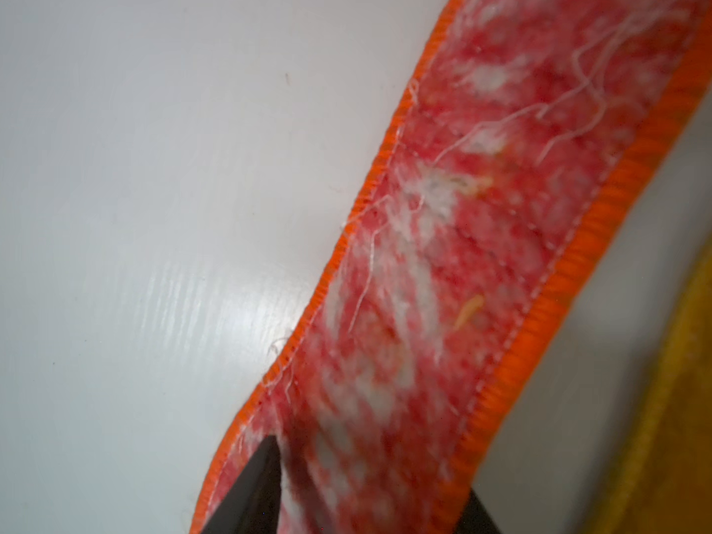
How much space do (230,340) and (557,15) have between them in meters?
0.12

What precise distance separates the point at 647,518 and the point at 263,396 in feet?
0.34

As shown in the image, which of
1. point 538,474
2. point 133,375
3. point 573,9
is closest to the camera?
point 573,9

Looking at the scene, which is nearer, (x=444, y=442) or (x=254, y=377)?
(x=444, y=442)

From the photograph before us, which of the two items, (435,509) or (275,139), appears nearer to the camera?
(435,509)

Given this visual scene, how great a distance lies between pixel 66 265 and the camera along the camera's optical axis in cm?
12.5

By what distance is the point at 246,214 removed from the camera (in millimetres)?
104

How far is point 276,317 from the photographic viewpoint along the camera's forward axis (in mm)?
105

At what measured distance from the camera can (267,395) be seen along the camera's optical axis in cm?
10.6

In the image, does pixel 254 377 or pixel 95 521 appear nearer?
pixel 254 377

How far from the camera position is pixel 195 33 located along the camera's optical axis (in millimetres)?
104

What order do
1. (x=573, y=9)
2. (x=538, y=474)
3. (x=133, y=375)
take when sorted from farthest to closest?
(x=133, y=375) → (x=538, y=474) → (x=573, y=9)

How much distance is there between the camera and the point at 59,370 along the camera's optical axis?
130mm

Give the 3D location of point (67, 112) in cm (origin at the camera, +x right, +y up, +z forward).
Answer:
(-10.6, 5.3, 11.9)

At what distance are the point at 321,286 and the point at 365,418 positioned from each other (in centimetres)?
3.6

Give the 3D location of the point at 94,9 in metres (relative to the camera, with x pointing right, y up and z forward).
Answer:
(-0.091, 0.083, 0.113)

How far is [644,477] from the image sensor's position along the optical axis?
3.26 inches

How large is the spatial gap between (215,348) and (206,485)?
4.7 centimetres

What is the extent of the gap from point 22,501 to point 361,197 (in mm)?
192

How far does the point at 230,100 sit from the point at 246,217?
34mm

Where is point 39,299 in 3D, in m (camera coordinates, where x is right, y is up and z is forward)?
(-0.126, -0.012, 0.130)

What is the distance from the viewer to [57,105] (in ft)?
0.39

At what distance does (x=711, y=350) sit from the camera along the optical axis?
0.252 ft
